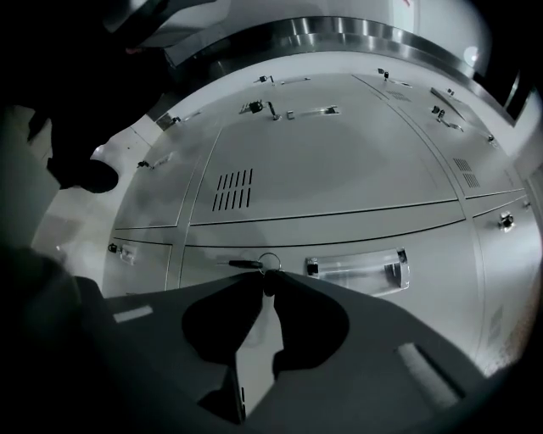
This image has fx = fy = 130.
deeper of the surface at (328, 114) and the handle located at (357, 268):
The surface at (328, 114)
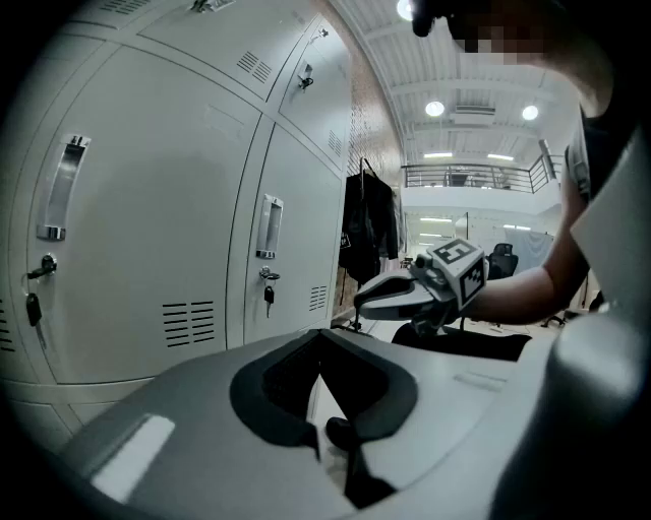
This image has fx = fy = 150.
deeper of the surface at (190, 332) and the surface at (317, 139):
The surface at (317, 139)
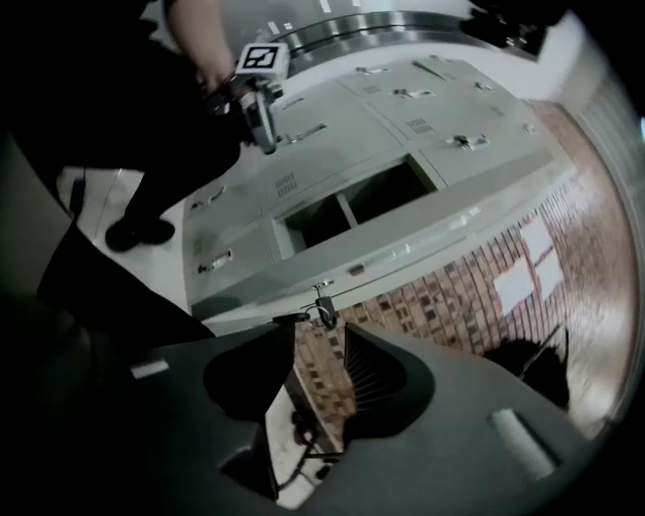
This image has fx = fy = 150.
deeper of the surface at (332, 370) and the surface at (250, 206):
The surface at (332, 370)
